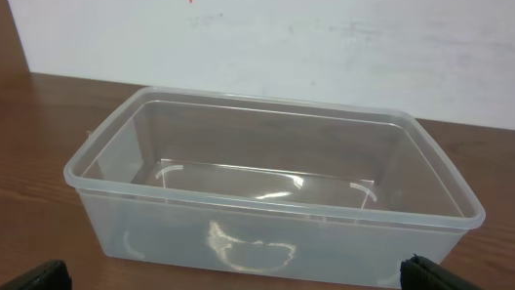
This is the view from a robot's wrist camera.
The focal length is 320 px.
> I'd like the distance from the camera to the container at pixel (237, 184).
39.9 cm
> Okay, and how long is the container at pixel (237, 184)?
31.2 cm
